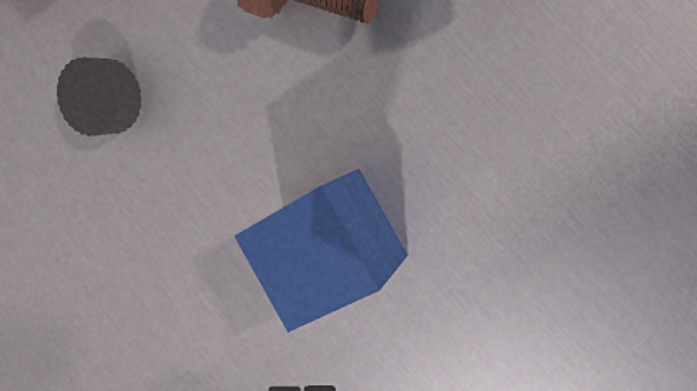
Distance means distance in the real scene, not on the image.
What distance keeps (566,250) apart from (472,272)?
0.032 m

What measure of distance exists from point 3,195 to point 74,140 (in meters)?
0.058

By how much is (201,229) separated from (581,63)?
0.524ft

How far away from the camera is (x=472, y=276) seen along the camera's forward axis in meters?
0.194

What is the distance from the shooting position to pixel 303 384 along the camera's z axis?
228mm

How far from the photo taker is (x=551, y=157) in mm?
177

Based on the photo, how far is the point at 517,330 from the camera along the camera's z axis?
19.2 centimetres

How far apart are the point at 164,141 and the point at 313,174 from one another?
7.0cm

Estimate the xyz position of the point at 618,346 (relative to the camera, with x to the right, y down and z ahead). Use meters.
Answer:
(0.091, 0.051, 0.182)

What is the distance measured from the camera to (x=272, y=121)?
0.687ft

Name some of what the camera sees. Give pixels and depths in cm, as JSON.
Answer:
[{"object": "cap", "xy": [98, 95], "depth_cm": 21.8}, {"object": "block", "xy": [323, 250], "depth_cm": 17.0}]

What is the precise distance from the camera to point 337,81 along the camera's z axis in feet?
0.647

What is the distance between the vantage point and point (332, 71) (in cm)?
19.7

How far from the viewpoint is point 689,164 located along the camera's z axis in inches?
6.48

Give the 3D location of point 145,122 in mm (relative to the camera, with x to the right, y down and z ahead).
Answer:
(-87, -31, 230)
